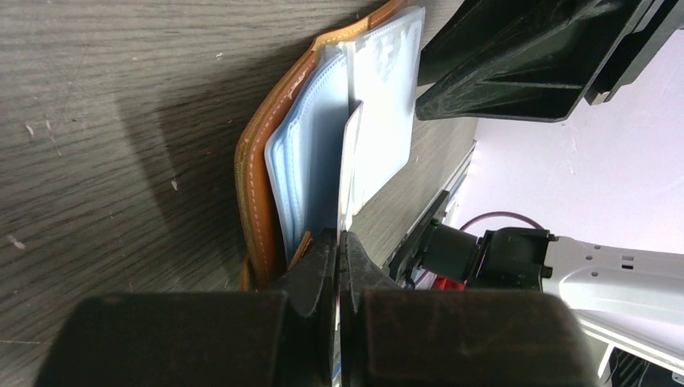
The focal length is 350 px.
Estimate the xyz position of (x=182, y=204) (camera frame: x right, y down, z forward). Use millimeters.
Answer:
(-45, 2, 98)

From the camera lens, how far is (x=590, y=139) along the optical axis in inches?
22.28

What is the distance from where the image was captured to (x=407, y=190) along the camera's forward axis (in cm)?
32.5

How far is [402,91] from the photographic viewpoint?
0.18 metres

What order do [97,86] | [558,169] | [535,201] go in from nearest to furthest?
[97,86]
[558,169]
[535,201]

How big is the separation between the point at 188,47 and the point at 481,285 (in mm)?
373

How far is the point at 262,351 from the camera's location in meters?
0.03

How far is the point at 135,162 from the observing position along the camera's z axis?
8.2cm

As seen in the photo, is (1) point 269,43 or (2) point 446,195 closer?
(1) point 269,43

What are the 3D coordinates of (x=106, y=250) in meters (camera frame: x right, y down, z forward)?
(-0.056, 0.013, 0.082)

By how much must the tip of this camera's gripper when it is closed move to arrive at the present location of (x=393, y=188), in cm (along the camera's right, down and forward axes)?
(4.3, -2.4, 12.9)

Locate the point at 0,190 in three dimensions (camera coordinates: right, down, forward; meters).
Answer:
(-0.061, -0.001, 0.061)

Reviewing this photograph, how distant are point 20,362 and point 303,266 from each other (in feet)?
0.21

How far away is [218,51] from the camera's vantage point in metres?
0.09

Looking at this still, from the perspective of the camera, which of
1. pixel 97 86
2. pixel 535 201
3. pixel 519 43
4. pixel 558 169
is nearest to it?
pixel 97 86

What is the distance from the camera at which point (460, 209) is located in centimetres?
74.0

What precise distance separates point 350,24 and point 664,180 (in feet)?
2.10

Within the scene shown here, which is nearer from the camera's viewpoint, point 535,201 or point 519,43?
point 519,43

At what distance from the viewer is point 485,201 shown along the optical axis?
706 millimetres

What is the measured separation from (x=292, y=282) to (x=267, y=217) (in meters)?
0.02

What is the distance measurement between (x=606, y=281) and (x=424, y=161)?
0.660ft

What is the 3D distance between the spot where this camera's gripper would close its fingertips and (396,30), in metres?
0.10

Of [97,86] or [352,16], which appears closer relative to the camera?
[97,86]

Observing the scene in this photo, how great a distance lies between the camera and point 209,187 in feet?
0.34

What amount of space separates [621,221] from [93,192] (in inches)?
29.33

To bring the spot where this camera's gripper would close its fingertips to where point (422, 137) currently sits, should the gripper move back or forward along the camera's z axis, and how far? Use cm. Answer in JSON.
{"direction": "forward", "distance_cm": 15.9}

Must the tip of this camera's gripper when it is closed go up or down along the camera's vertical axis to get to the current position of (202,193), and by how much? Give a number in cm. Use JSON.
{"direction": "up", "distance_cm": 1.8}
